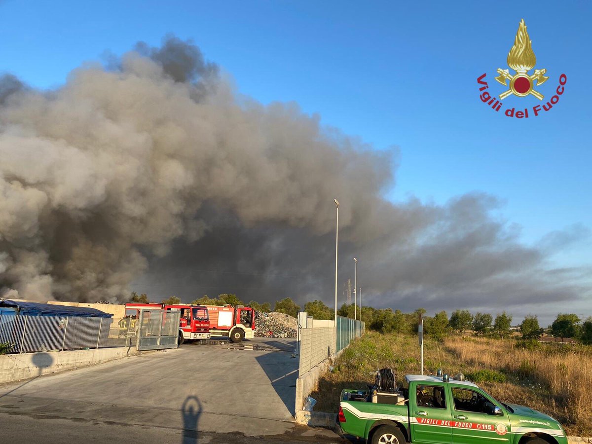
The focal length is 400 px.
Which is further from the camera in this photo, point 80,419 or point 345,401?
point 80,419

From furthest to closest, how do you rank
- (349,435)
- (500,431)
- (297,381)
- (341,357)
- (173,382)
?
(341,357)
(173,382)
(297,381)
(349,435)
(500,431)

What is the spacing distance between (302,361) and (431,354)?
1462cm

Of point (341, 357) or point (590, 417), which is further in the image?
point (341, 357)

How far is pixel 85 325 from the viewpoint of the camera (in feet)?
51.7

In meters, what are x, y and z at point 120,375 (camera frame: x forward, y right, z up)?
(13.59, -6.02, -5.25)

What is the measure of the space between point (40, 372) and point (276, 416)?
874 cm

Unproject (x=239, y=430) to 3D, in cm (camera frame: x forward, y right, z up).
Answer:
(818, -117, -430)

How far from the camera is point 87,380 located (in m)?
12.6

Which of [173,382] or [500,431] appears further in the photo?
[173,382]

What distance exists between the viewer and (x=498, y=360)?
18375mm

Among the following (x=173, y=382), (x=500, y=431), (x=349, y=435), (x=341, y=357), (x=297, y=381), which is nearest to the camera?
(x=500, y=431)

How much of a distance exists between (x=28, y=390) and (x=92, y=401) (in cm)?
237

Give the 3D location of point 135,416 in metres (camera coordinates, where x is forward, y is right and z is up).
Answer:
(8.95, -3.62, -4.39)

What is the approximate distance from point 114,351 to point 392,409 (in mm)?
14243

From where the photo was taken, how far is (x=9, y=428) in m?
7.40

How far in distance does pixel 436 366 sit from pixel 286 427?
9.60 meters

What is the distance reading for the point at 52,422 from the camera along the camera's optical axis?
8.02 m

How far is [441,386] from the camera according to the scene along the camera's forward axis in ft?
22.2

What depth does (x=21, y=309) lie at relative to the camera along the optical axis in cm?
1678

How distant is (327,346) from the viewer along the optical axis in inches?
663

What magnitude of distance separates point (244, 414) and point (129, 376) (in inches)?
235

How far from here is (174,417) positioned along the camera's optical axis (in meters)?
9.02
